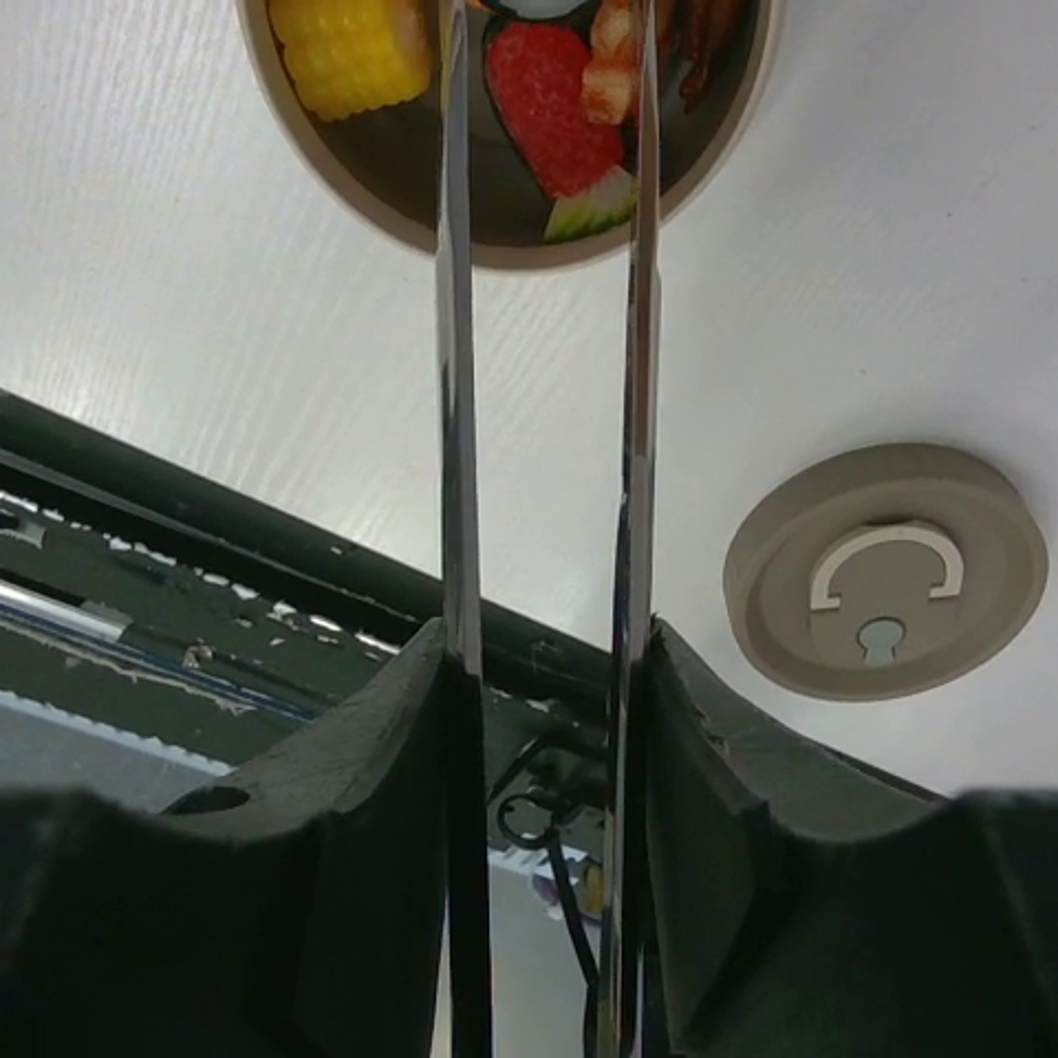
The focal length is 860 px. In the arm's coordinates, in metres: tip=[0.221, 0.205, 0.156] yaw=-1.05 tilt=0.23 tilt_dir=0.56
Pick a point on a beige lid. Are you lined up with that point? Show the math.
Beige lid: pixel (891, 567)
Where the gripper would land: (556, 293)
Offset right in the image ≈ 0.122 m
Offset up in the image ≈ -0.097 m
Image right, in the arm's axes = (cos(yaw), sin(yaw)) = (cos(-1.05), sin(-1.05)) = (0.498, -0.867)
Image up, in the arm's axes = (-sin(yaw), cos(yaw)) = (0.867, 0.498)
Move = offset right · image right + offset up · image up = 0.122 · (0.498, -0.867) + (-0.097) · (0.867, 0.498) = (-0.023, -0.154) m
Goal = tip + move = (0.221, 0.205) + (-0.023, -0.154) = (0.198, 0.051) m
Distance to move = √((-0.023)² + (-0.154)²) = 0.156 m
Lined up (within 0.02 m)? 0.156 ≥ 0.02, so no
